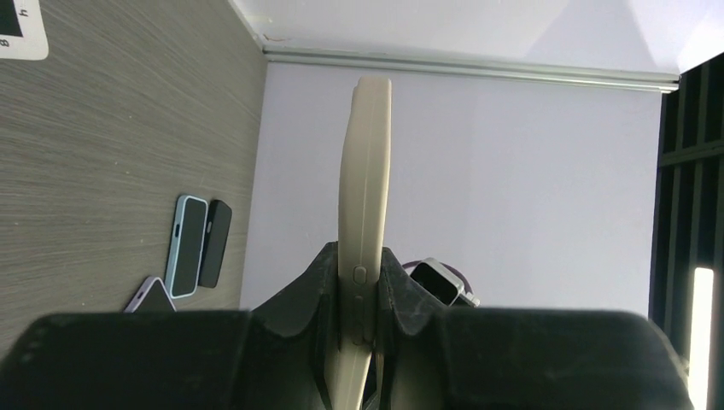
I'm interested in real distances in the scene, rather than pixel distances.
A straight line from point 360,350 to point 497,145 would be 0.825 m long.
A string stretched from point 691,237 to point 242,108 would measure 2.604 m.
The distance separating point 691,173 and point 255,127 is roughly 2.698 m.
